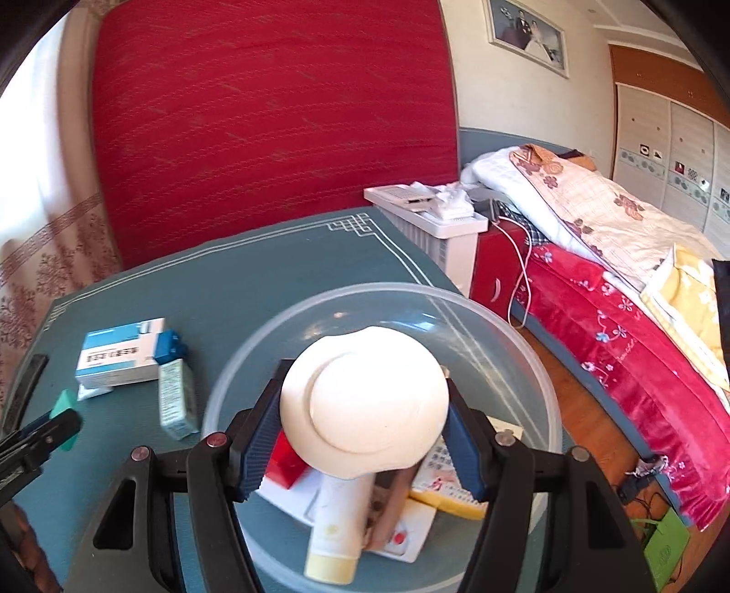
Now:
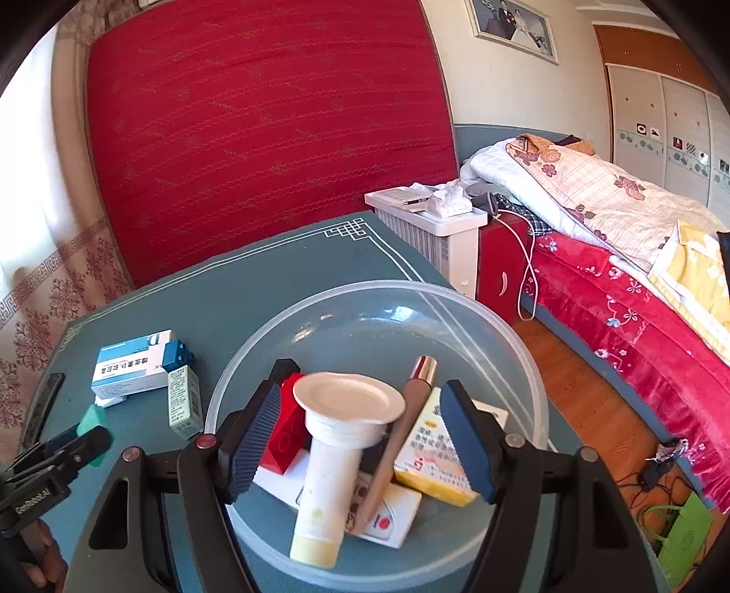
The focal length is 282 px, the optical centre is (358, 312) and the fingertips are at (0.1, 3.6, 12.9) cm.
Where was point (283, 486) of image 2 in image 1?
[289, 500]
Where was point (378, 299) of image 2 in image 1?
[389, 302]
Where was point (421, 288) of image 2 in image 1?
[432, 292]
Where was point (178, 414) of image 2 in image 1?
[171, 414]
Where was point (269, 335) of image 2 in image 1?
[276, 331]
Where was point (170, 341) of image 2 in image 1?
[163, 331]
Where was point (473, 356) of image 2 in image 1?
[484, 366]
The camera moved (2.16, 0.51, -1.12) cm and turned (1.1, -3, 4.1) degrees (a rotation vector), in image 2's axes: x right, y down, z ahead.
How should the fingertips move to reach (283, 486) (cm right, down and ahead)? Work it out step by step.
Same point in image 1: (289, 500)
Lens distortion: too large to triangulate
Estimated depth ≈ 14.4 cm
Right of the camera ≈ -4.6 cm
Down from the camera ≈ 10.7 cm
Offset = (right, down, depth) − fingertips = (-4.6, 10.7, 14.4) − (0.1, 3.6, 12.9) = (-4.7, 7.1, 1.5) cm
Would closing now pinch that exact spot? no
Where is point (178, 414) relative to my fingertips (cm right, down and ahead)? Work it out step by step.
Same point in image 1: (171, 414)
Lens distortion: too large to triangulate
Estimated depth ≈ 18.7 cm
Right of the camera ≈ -14.9 cm
Down from the camera ≈ 8.5 cm
Offset = (right, down, depth) − fingertips = (-14.9, 8.5, 18.7) − (0.1, 3.6, 12.9) = (-15.0, 4.9, 5.8) cm
Would closing now pinch that exact spot? no
